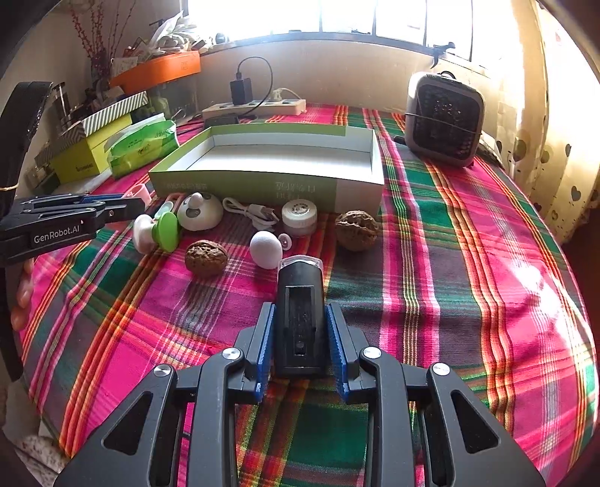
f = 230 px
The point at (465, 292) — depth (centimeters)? roughly 13.8 cm
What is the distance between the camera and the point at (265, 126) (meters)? roughly 0.288 m
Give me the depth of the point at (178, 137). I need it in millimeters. roughly 397 mm
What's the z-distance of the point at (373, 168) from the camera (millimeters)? roughly 244 mm
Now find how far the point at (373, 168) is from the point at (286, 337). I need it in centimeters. roughly 21.6 cm
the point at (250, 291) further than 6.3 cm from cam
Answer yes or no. yes
